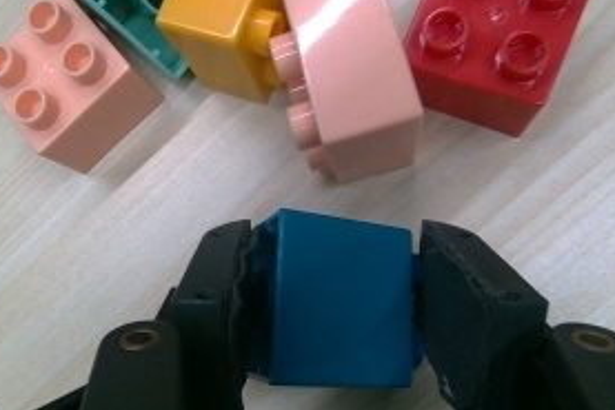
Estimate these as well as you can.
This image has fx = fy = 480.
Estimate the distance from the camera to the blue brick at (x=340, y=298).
The camera is 9.0 centimeters from the blue brick at (x=340, y=298).

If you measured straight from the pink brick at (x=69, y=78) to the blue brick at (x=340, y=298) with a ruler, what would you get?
I get 8.6 centimeters.

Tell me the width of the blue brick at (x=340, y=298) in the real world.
Just about 2.7 centimeters.

